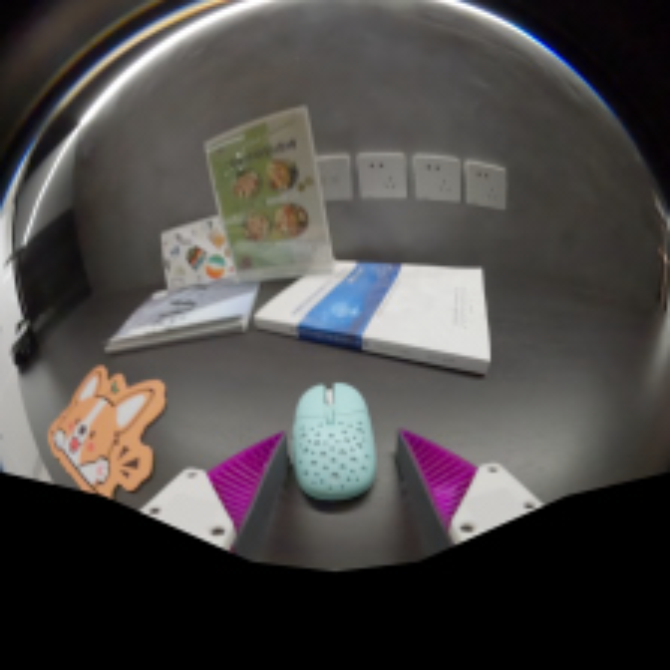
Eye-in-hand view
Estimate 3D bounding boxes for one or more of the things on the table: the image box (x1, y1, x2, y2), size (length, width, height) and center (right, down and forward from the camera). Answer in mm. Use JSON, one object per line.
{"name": "mint green computer mouse", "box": [290, 383, 377, 500], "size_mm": [89, 56, 38], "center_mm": [-1, 79, 180]}

